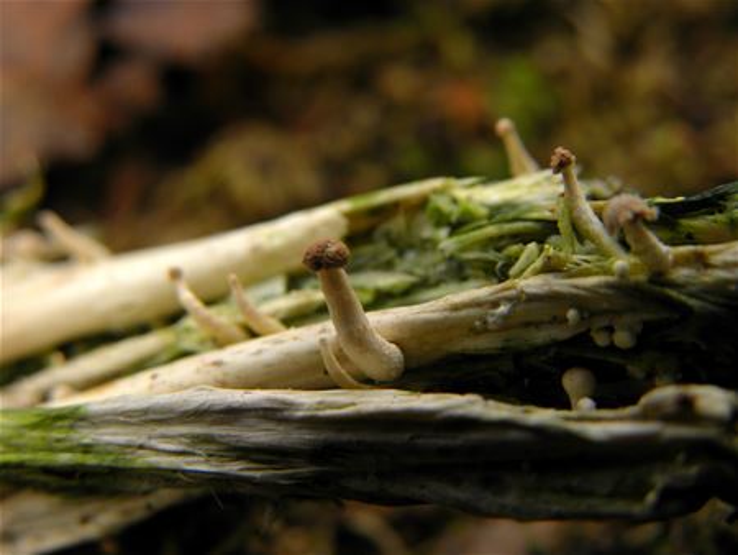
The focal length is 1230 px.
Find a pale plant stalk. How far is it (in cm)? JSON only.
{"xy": [410, 337], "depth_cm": 8.1}
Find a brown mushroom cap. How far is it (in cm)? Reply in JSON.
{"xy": [327, 255], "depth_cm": 7.3}
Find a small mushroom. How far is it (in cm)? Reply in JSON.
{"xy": [351, 314], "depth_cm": 7.6}
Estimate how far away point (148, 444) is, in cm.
8.4
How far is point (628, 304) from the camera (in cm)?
7.5
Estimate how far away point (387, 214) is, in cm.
9.7
